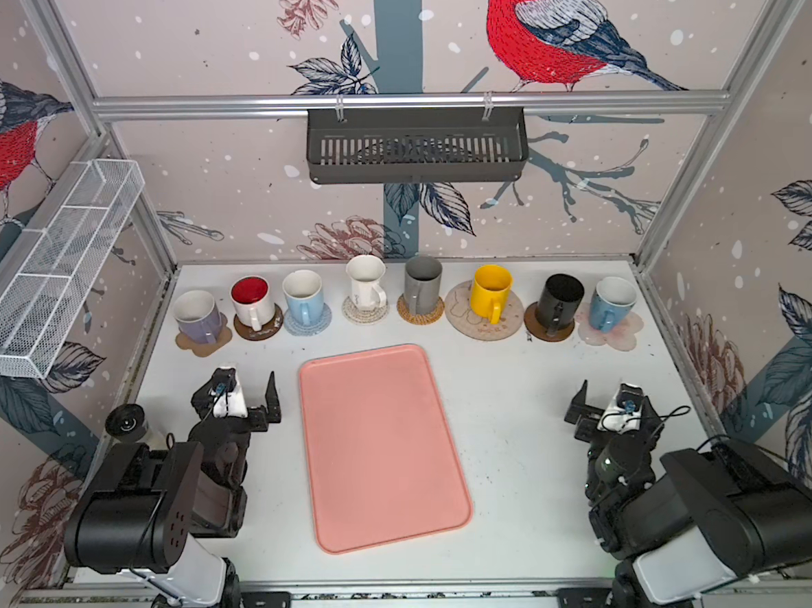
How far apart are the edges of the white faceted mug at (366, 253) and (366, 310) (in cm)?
12.2
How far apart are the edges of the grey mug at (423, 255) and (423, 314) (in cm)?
13.0
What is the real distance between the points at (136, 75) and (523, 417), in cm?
96.9
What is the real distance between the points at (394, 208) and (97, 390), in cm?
73.8
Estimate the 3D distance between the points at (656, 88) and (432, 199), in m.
0.485
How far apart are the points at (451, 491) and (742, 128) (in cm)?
87.5
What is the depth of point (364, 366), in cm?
103.8
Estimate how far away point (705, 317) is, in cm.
103.4
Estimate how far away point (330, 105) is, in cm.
92.2
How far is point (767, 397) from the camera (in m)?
0.871
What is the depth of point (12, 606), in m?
0.754
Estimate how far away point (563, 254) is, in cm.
127.2
